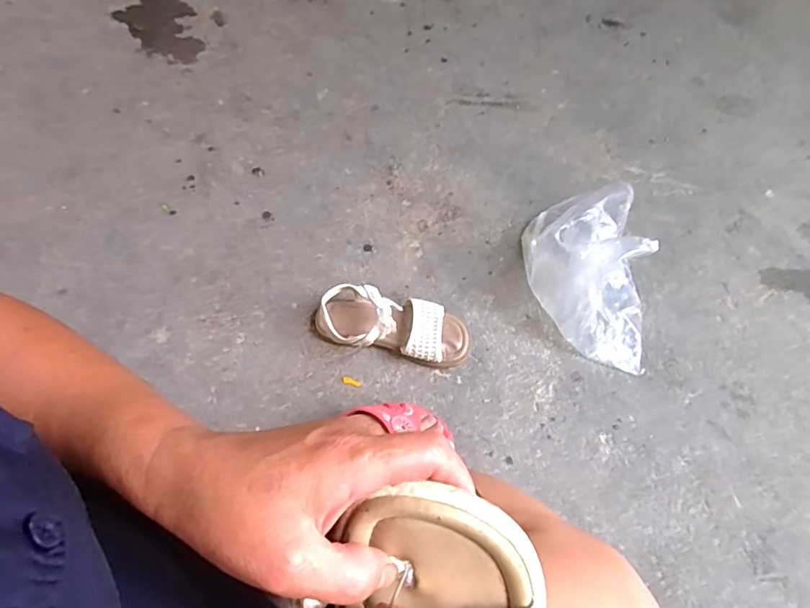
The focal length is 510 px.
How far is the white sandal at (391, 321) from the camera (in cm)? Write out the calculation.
Edge pixels: (315, 310), (469, 347)
Actual span ≈ 23.3 cm
Span in pixels = √((469 - 315)² + (347 - 310)²) = 158 px
Depth = focal length · actual span / span in pixels = 510 · 23.3 / 158 = 75.2 cm
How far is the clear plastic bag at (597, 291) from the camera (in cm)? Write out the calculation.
Edge pixels: (623, 182), (624, 371)
Actual span ≈ 29.2 cm
Span in pixels = √((624 - 623)² + (371 - 182)²) = 189 px
Depth = focal length · actual span / span in pixels = 510 · 29.2 / 189 = 78.8 cm
